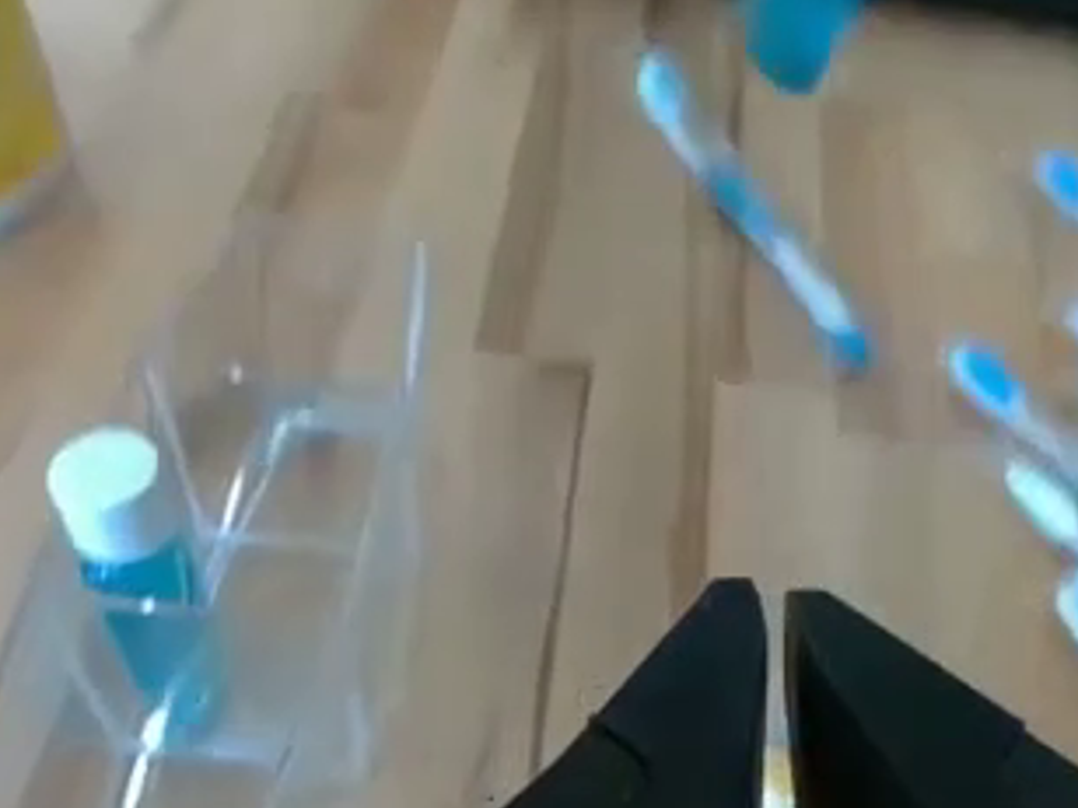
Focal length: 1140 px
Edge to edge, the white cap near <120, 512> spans 2.4 centimetres.
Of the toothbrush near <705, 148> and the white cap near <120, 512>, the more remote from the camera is the toothbrush.
